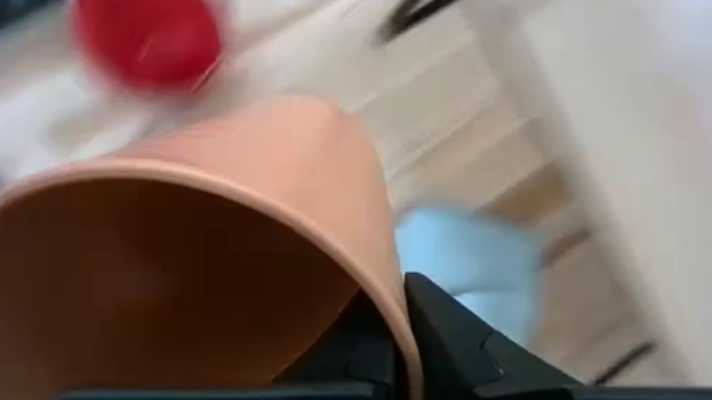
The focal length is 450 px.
the peach cup @ [165, 283] depth value (inches) = 5.2
estimated depth of the surface at [607, 320] (inches) = 18.3
the surface at [238, 244]/the surface at [427, 232] closer to camera = surface at [238, 244]
